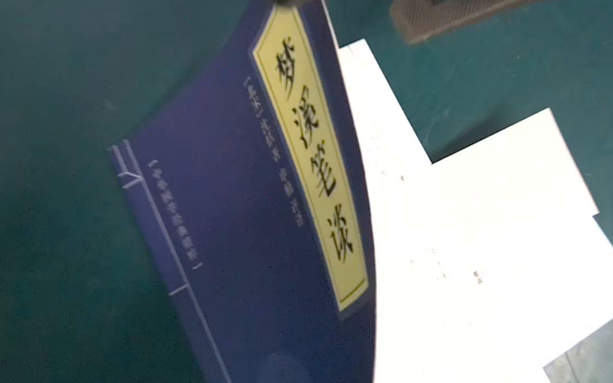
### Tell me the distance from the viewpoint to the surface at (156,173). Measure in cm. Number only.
18.5

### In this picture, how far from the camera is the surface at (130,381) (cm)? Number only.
17.5

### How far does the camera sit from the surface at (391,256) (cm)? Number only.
16.9

